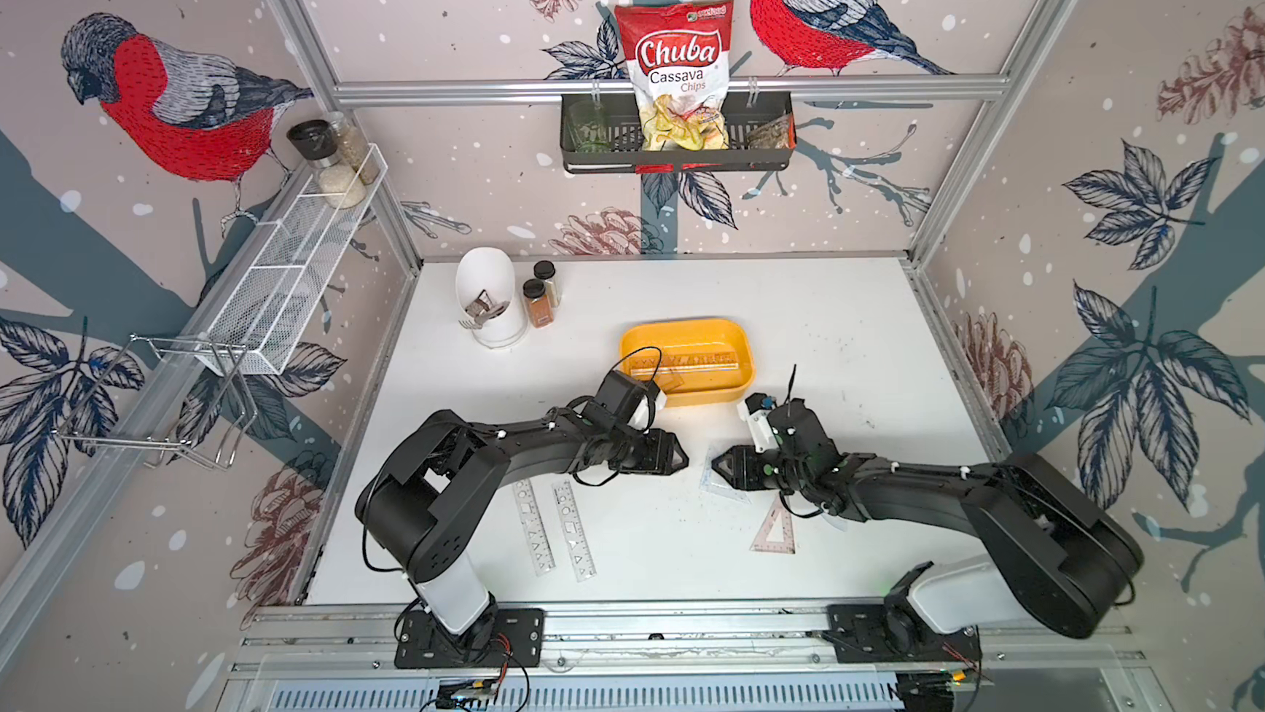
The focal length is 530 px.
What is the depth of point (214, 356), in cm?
62.2
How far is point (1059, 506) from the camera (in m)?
0.462
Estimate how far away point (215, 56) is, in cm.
72.1
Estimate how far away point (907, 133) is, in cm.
107.1
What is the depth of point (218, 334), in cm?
66.3
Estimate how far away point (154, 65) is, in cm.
63.6
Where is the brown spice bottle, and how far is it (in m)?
(541, 305), 1.060 m
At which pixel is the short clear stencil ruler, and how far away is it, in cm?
(577, 542), 83.5 cm
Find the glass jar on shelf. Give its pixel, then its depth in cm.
(353, 145), 86.3 cm
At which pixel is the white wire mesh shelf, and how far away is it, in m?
(296, 253), 0.807 m
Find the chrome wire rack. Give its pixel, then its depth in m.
(172, 397), 0.594 m
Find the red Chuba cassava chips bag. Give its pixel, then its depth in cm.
(678, 54), 82.0 cm
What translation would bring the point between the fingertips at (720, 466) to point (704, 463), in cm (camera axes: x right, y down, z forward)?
-2.5, 0.1, 2.0
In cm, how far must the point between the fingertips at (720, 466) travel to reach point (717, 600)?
20.0
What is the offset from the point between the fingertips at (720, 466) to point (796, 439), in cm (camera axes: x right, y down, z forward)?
7.6, -9.2, -17.8
